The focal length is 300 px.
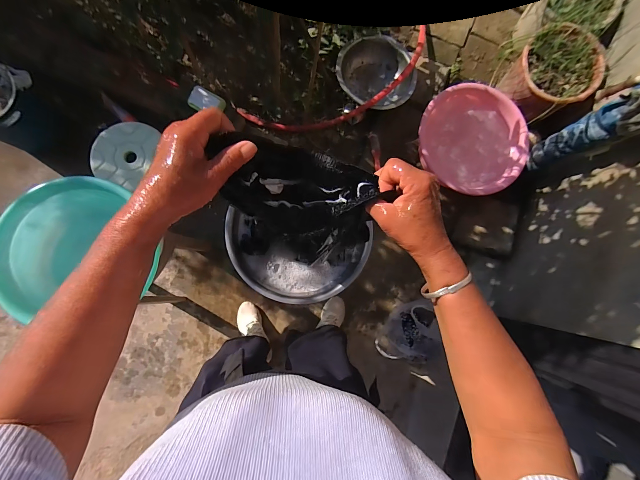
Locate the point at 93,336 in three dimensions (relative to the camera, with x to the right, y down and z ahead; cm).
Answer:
(-19.6, 8.3, 26.1)

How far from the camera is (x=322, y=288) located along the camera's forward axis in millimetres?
796

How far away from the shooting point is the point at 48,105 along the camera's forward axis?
1241 millimetres

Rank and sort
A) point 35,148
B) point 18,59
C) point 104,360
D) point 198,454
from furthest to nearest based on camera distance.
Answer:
1. point 35,148
2. point 18,59
3. point 104,360
4. point 198,454

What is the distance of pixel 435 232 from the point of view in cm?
31.5

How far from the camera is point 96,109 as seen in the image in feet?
4.57

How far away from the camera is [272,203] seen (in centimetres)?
37.6

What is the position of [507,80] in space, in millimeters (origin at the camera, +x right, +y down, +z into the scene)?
(765, -649, 1233)

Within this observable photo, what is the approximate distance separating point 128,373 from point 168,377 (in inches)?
6.20

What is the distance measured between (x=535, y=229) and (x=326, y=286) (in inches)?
36.96

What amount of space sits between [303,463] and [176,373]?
45.10 inches

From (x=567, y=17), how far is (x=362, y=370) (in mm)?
1569

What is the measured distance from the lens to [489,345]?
303 millimetres

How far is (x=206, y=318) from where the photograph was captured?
47.32 inches

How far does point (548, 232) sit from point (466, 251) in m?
0.32

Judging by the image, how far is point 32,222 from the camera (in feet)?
2.29

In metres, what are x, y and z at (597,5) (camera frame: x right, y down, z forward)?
(1.035, -0.873, 1.129)

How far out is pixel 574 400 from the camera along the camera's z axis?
1331mm

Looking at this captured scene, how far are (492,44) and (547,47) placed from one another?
36.0 centimetres

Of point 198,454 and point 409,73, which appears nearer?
point 198,454

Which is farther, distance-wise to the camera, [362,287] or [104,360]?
[362,287]

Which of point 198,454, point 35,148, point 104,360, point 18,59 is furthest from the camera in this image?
point 35,148

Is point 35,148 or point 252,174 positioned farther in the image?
point 35,148
